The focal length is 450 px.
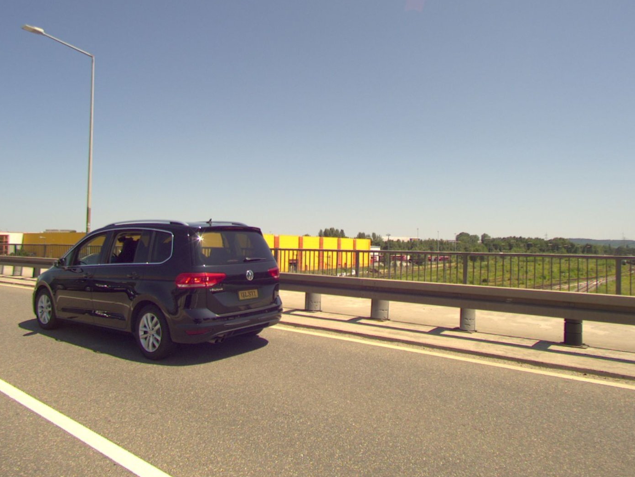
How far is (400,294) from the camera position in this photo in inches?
267

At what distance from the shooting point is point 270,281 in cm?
479

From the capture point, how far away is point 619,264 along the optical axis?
755 centimetres

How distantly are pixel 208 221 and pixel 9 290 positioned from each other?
1013 centimetres

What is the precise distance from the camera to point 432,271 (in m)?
9.46

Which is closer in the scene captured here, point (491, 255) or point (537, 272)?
point (537, 272)

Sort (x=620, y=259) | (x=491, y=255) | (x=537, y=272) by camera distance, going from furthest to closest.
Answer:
(x=491, y=255) > (x=537, y=272) > (x=620, y=259)

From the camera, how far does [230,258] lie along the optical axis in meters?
4.70

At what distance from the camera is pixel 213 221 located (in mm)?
5064

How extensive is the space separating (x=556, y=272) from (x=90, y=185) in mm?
16464

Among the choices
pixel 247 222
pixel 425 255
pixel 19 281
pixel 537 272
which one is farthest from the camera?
pixel 19 281

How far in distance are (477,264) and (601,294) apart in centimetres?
352

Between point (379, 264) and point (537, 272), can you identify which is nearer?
point (537, 272)

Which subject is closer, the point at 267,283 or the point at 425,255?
the point at 267,283

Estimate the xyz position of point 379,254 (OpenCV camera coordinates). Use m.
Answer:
(1.37, 0.33, 10.21)

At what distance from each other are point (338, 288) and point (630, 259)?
4.74 meters

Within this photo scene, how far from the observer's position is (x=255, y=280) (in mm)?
4544

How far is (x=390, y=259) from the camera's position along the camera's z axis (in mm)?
10045

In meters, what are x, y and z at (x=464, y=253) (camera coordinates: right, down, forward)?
(2.85, 0.27, 9.03)

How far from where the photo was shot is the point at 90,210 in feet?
58.1

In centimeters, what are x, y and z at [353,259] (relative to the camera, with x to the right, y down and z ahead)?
(82, 47, 1067)

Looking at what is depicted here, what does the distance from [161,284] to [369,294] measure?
127 inches

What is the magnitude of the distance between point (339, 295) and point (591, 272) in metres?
4.27
